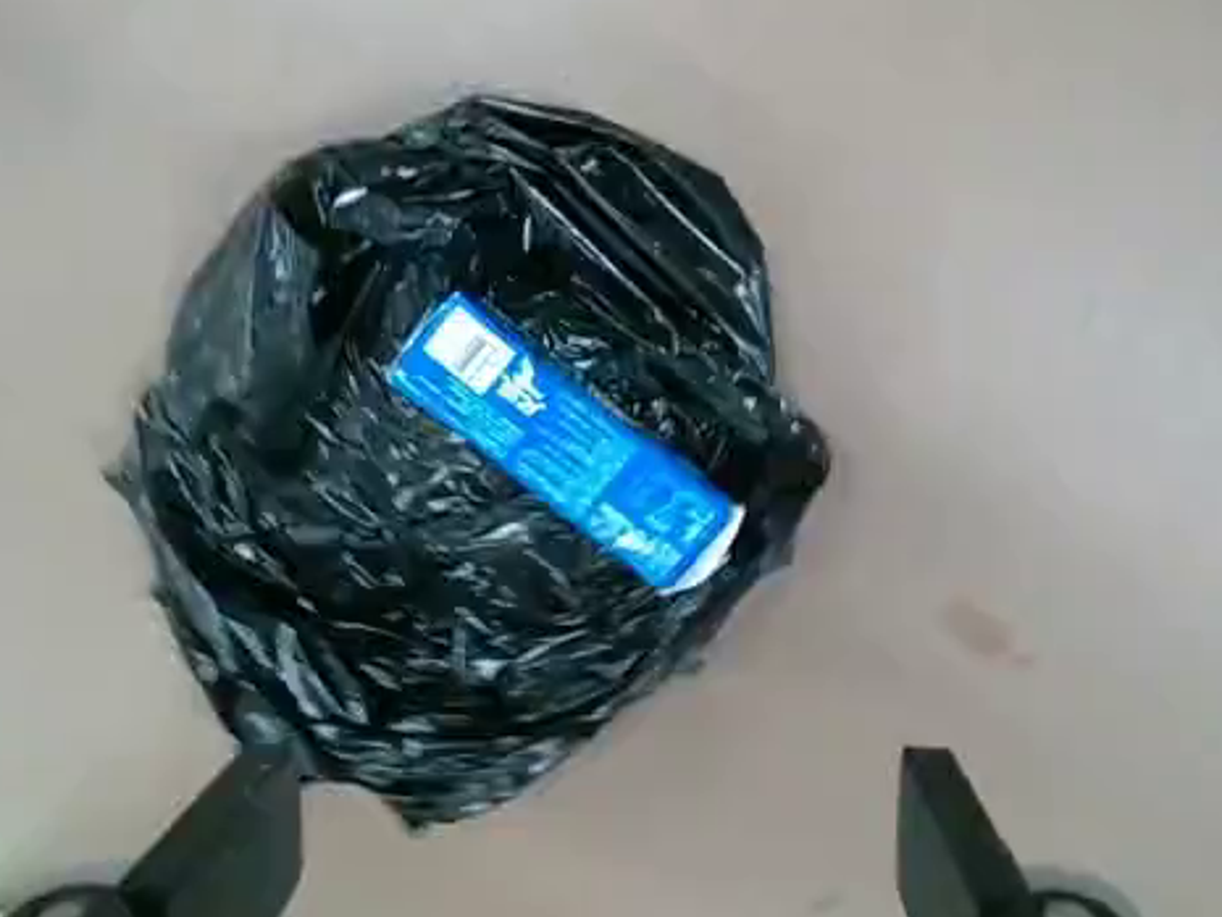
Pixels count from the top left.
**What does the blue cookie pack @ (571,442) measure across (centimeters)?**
around 5.6 centimeters

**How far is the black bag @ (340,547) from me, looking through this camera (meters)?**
around 0.563 meters

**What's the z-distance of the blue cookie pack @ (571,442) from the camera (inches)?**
around 19.3 inches

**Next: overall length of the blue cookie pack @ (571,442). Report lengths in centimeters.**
around 18.8 centimeters

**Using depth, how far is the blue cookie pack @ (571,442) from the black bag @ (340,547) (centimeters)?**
around 16.4 centimeters

